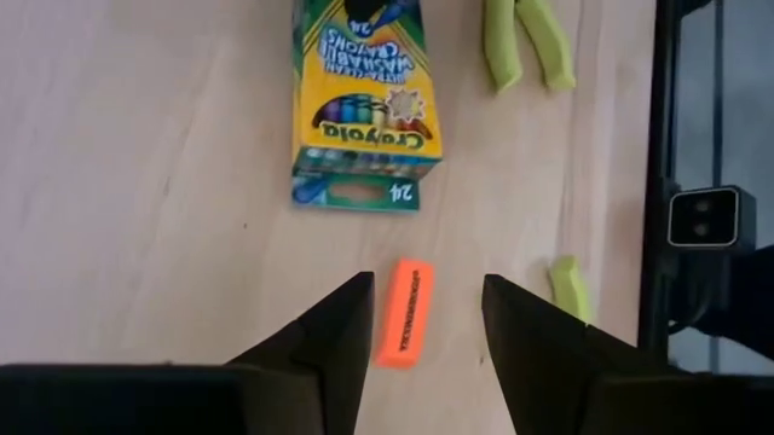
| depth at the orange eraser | 8.3 inches |
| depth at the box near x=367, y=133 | 7.5 inches |
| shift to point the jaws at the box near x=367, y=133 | left 0.9 inches / up 1.2 inches |
